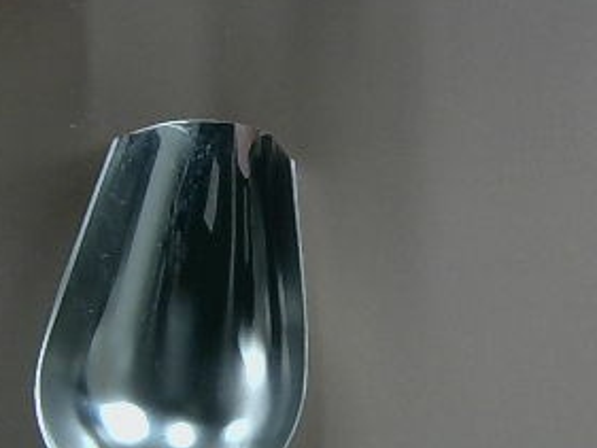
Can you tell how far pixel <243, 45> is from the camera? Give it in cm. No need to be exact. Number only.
39

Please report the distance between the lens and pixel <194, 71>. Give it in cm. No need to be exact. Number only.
40

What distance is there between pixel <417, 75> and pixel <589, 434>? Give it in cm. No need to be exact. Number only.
16

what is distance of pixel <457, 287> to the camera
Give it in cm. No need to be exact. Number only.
38

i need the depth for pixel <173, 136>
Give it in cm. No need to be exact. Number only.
39

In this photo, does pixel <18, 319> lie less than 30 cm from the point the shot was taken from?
no

